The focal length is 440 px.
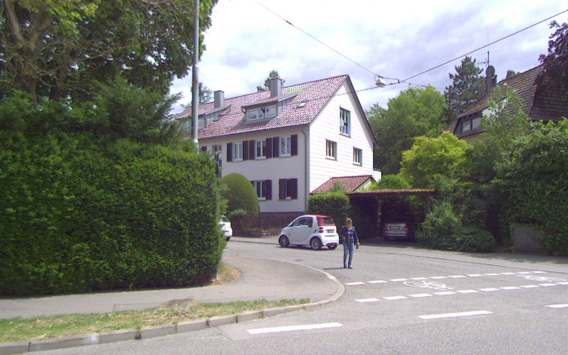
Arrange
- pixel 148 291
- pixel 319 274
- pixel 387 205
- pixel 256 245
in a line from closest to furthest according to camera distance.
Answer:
1. pixel 148 291
2. pixel 319 274
3. pixel 256 245
4. pixel 387 205

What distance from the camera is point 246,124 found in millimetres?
33064

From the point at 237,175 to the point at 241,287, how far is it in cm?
1906

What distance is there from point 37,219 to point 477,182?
1787 centimetres

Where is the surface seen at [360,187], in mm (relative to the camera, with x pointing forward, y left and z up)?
(27972, -4864, -613)

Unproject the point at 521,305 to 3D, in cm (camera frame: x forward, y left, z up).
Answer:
(791, -446, -230)

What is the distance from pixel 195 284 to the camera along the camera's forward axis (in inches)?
398

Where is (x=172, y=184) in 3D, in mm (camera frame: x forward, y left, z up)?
(10127, 2514, -155)

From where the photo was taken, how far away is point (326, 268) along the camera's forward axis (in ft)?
43.5

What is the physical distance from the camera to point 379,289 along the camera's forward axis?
966 centimetres

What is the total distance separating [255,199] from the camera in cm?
2882

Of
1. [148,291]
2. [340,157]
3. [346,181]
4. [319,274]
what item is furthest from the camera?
[340,157]

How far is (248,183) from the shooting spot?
28567mm

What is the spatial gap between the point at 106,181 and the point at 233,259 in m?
5.43

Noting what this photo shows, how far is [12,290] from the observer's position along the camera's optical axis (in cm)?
904

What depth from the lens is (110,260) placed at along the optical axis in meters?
9.53

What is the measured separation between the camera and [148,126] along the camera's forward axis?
10.7 meters

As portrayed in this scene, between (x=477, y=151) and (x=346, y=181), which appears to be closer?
(x=477, y=151)

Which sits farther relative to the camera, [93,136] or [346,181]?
[346,181]

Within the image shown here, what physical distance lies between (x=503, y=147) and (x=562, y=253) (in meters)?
6.00

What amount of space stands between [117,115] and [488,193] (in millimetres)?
17170

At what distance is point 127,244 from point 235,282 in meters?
2.58

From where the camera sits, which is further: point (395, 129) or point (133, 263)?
point (395, 129)
